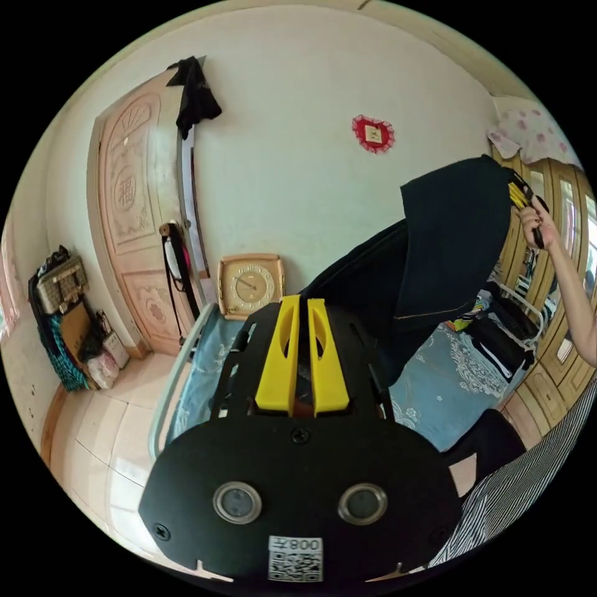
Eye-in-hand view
camera to the square clock at (250, 286) longer than camera to the spot at (268, 153)? Yes or no?
Answer: Yes
Distance from the spot at (278, 435) to the square clock at (250, 286)? Roughly is fine.
Answer: Around 123 centimeters
How far off is the spot at (376, 217) from the spot at (333, 177)? Roughly is fine.
Answer: Around 44 centimeters
Does the spot at (212, 293) appear deeper in the image than the spot at (333, 177)? Yes or no?
Answer: Yes
Give the depth of the spot at (253, 169) relative to the camera. Roughly is fine.
Answer: Around 82 centimeters
What's the distance to the spot at (278, 435) from the camera position? Roughly is fine.
Answer: Around 5 centimeters
